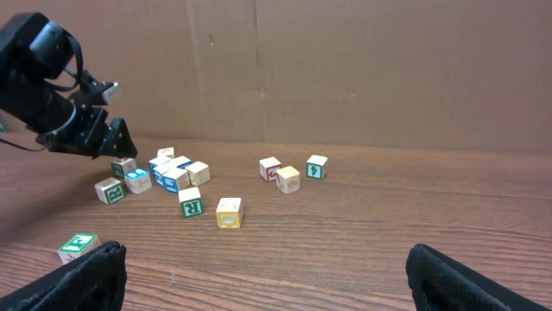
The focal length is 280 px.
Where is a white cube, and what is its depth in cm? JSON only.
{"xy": [136, 178], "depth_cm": 46.7}
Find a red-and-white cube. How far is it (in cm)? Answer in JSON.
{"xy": [269, 164], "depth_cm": 48.2}
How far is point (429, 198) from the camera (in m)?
0.42
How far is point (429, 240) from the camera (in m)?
0.34
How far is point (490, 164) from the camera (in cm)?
50.7
